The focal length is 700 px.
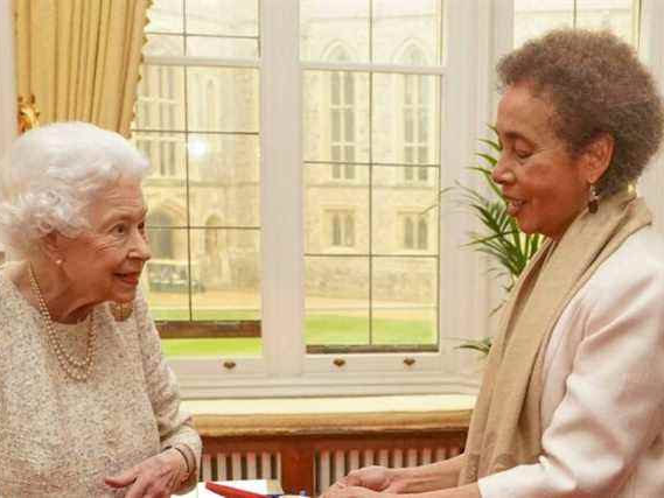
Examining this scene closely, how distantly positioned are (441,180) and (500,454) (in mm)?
2447

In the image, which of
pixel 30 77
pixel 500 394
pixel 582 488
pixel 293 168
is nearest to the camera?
pixel 582 488

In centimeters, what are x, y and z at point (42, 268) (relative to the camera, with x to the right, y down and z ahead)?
(-57, 4, 137)

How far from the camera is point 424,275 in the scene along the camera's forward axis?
12.1 ft

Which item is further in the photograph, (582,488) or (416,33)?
(416,33)

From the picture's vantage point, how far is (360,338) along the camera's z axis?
3700 millimetres

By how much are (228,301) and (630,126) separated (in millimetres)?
2642

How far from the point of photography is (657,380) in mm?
1095

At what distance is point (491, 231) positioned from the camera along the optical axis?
3412 mm

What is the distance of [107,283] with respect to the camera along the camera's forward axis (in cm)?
138

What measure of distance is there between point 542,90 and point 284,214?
230 centimetres

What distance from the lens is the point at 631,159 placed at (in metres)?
1.22

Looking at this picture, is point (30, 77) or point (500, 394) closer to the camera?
point (500, 394)

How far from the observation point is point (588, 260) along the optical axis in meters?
1.20

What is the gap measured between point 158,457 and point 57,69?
6.67 ft

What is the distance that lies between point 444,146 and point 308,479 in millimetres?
1749

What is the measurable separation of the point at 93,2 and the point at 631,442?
8.80 ft

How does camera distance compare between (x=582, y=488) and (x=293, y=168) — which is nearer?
(x=582, y=488)

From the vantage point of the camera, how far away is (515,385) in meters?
1.24

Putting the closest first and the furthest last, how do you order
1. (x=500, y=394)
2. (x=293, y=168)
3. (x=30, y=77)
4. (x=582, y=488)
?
(x=582, y=488) < (x=500, y=394) < (x=30, y=77) < (x=293, y=168)

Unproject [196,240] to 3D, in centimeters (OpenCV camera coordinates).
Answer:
(-68, -4, 351)

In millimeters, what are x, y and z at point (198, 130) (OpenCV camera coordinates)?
(-663, -593, 3460)

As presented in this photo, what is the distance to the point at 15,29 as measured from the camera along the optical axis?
297 cm
